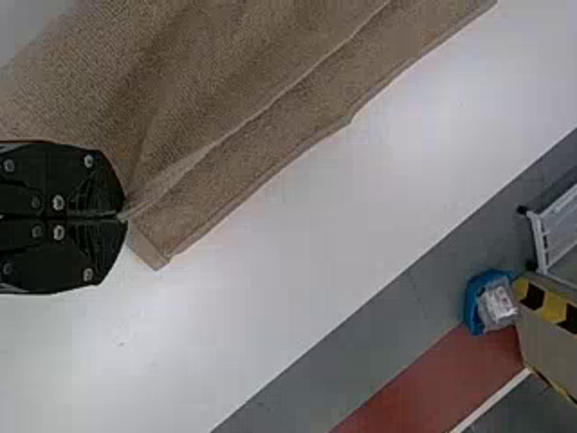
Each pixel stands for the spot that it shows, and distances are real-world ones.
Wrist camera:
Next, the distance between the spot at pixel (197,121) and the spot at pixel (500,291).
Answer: 200.2 cm
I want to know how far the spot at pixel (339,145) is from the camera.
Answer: 34.9 cm
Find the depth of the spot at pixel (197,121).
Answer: 27.1 cm
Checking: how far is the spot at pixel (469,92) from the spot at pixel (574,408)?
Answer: 381.4 cm
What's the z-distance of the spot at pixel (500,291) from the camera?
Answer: 191.8 cm
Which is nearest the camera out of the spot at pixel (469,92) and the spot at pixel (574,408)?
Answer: the spot at pixel (469,92)
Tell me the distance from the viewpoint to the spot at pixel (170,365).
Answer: 35.8 cm
